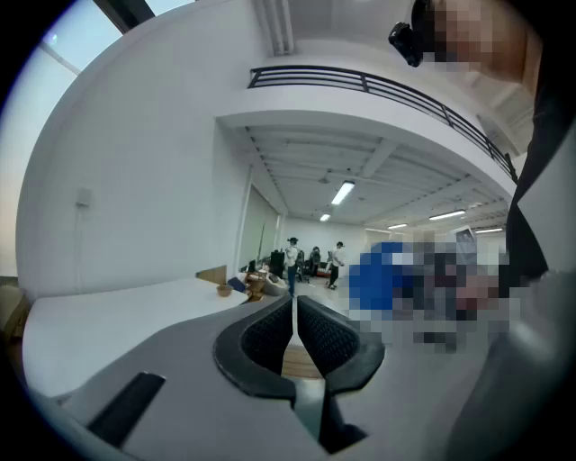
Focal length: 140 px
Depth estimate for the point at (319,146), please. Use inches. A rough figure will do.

71 inches

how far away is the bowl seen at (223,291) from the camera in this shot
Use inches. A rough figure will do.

32 inches

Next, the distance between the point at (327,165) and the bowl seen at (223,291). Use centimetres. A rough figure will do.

243 centimetres

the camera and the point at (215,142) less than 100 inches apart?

yes

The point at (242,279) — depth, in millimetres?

2643 millimetres

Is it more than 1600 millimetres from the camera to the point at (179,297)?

no

